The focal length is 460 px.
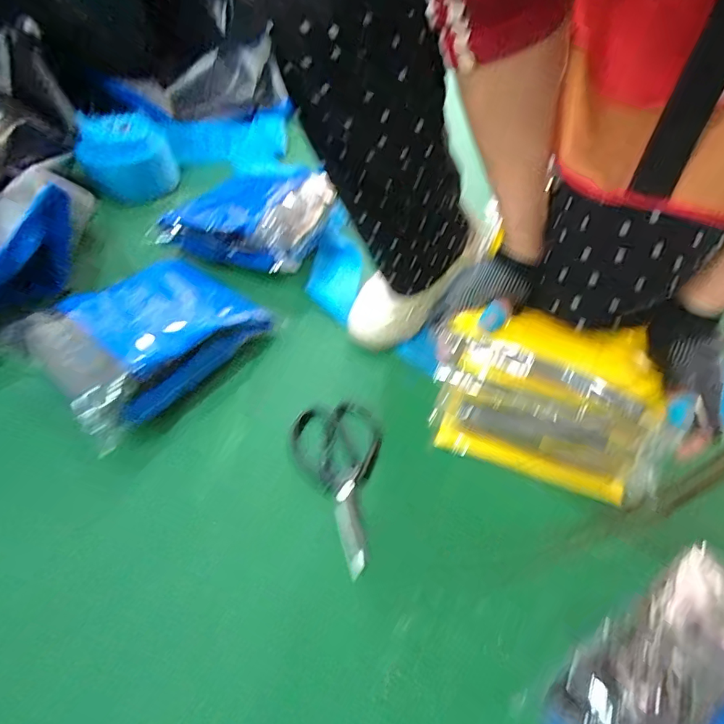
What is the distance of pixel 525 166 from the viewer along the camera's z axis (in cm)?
38.5

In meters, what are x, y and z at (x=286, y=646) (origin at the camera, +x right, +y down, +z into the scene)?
(-0.069, 0.259, 0.412)

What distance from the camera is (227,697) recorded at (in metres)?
0.387

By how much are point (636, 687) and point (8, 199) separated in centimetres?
93.7

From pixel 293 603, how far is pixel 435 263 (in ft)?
1.403

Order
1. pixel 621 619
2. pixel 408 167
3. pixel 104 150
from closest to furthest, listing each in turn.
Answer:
pixel 621 619, pixel 408 167, pixel 104 150

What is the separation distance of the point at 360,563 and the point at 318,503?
0.079 m

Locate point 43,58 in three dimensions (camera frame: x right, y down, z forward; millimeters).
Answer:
(-650, -620, 990)

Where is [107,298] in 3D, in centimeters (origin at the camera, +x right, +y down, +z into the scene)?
(-32.1, -8.0, 59.9)

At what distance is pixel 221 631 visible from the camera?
0.421 m

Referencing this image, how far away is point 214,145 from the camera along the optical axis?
1.022 meters

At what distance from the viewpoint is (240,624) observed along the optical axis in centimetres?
42.4

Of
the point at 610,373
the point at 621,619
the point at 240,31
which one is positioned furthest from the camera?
the point at 240,31

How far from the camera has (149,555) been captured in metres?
0.470

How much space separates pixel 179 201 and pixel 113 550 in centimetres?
72.1

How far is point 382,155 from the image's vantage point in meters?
0.435

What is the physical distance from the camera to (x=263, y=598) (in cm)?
43.8

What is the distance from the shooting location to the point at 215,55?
113.4 cm

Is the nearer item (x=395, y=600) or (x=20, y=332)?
(x=395, y=600)

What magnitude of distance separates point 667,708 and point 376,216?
19.29 inches

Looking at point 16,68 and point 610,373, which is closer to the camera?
point 610,373

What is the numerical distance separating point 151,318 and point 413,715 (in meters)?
0.515
